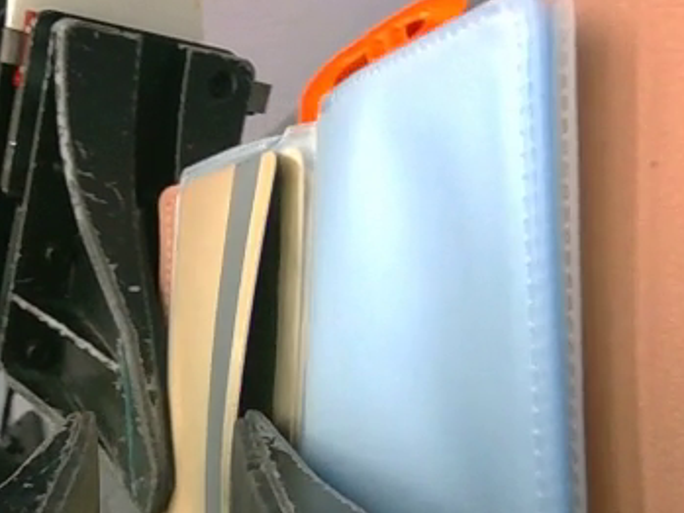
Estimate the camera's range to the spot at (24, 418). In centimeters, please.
62.2
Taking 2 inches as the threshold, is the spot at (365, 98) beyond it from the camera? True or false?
True
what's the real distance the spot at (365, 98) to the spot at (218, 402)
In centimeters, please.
6.0
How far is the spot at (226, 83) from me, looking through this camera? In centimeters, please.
23.6
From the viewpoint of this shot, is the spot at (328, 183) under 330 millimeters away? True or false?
True
